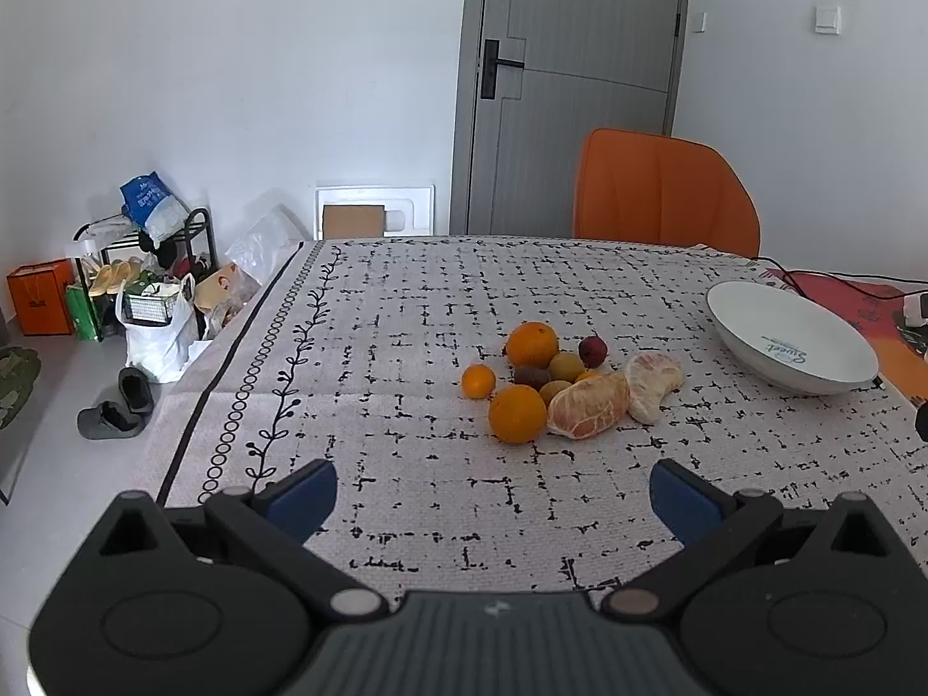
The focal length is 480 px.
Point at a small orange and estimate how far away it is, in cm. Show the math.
Pixel: (516, 409)
Edge pixels: (488, 414), (546, 414)
Span in pixels = 546 - 488 = 58 px
True span ≈ 3.7 cm
Depth = focal length · true span / span in pixels = 480 · 3.7 / 58 = 30.6 cm
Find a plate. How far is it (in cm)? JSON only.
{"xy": [800, 346], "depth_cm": 45.3}
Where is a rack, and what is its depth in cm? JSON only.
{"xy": [197, 222], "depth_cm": 159.3}
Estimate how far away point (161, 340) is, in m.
1.39
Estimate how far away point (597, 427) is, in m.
0.32
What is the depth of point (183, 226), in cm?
150.4
